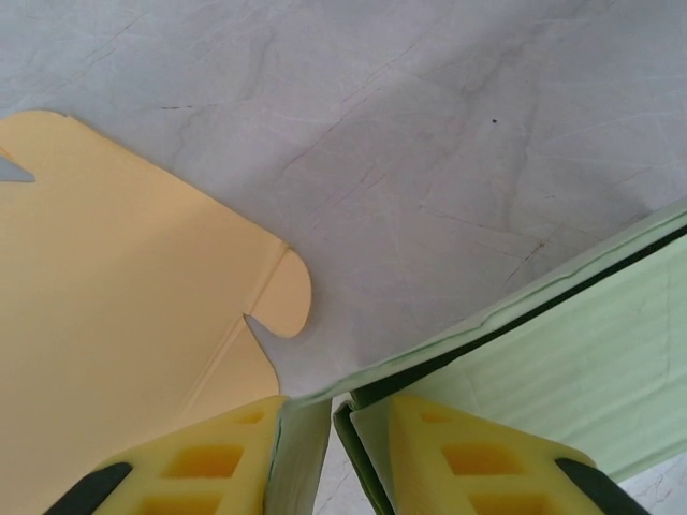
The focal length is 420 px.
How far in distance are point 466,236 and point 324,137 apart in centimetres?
8.5

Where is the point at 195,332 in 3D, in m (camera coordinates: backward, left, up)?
(-0.205, 0.069, -0.036)

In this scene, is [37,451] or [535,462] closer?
[535,462]

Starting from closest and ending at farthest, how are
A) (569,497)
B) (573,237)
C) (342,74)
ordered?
(569,497) < (573,237) < (342,74)

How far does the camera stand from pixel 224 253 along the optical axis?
20.9 centimetres

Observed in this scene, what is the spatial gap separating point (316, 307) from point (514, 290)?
0.302ft

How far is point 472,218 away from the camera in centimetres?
19.9

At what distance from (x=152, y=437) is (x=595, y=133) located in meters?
0.255

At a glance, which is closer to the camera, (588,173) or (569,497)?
(569,497)

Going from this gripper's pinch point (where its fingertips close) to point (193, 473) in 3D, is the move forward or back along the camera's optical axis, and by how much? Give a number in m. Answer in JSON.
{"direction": "back", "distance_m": 0.021}

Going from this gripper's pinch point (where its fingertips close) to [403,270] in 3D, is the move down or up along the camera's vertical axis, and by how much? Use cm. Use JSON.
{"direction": "up", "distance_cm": 3.0}

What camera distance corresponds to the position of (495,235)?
7.73 inches

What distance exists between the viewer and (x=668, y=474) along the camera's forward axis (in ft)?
0.571

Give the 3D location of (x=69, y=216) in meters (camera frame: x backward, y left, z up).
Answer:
(-0.222, 0.142, 0.023)

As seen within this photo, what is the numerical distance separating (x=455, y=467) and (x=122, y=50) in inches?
10.36

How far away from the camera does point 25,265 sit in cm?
22.0

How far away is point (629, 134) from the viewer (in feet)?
0.644

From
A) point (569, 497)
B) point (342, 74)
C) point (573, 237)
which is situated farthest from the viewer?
point (342, 74)

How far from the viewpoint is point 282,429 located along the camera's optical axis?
7.6 centimetres

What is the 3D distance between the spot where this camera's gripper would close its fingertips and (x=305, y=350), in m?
0.107

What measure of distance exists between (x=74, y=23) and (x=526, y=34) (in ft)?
0.817

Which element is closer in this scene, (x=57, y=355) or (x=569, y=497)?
(x=569, y=497)

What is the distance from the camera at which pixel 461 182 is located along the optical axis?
0.662ft

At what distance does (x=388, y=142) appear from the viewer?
8.22 inches

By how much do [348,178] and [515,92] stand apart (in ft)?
0.303

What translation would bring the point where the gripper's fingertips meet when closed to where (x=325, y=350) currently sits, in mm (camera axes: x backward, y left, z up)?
(-104, 6, -8)

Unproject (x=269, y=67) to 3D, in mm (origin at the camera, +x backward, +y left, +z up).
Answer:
(-222, 36, 102)
